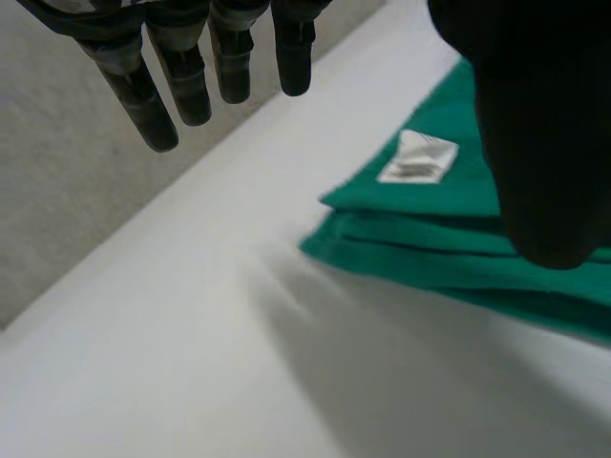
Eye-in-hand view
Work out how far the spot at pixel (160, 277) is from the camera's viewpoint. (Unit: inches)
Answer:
Approximately 14.9 inches
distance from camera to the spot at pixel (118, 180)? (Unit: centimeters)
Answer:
Approximately 64.0 centimeters
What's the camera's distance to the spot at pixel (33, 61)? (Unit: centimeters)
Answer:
Approximately 54.4 centimeters
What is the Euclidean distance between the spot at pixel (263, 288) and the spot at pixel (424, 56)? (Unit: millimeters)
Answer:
Approximately 342 millimeters
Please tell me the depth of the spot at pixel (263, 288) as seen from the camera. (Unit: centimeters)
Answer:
Approximately 26.1 centimeters
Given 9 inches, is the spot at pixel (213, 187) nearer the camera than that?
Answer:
No
